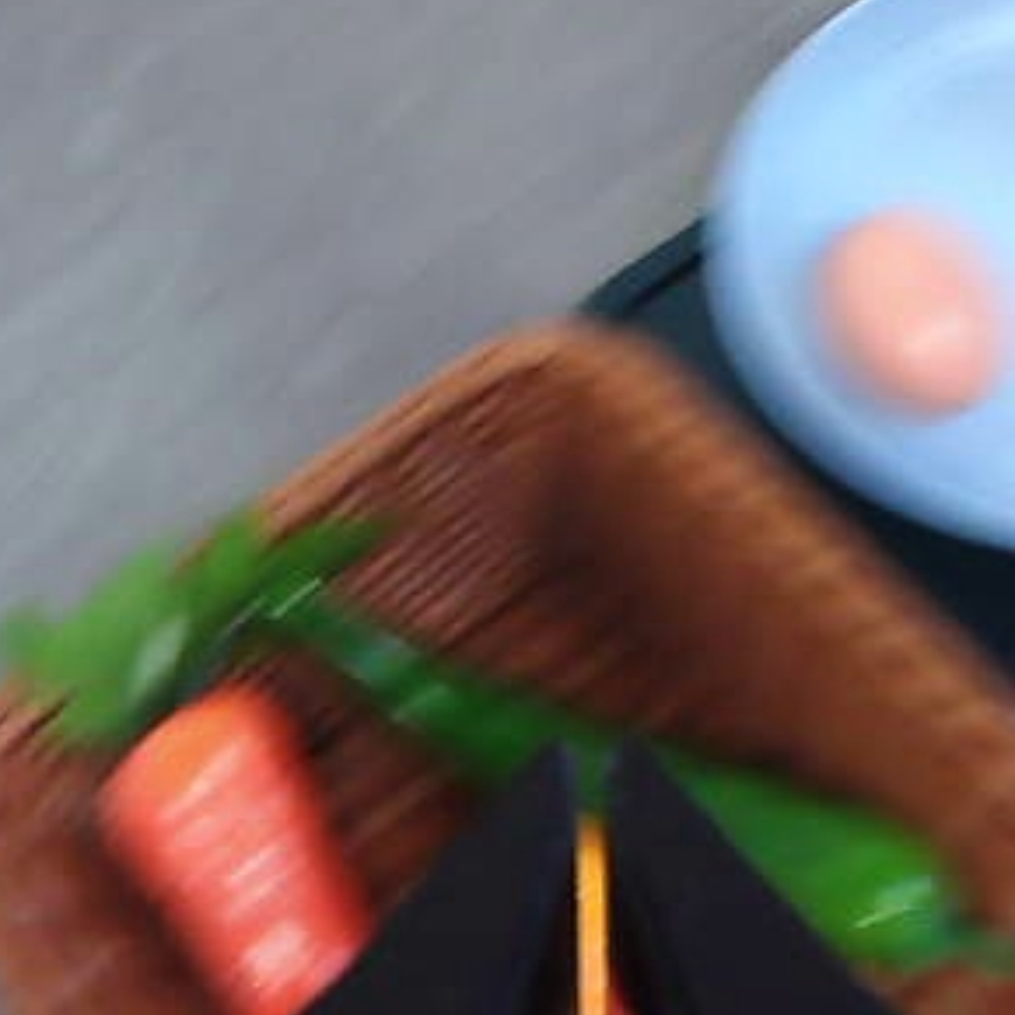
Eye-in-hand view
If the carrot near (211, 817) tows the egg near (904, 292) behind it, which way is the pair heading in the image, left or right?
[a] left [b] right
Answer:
[a] left
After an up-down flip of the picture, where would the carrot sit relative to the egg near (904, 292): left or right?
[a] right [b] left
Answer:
[b] left
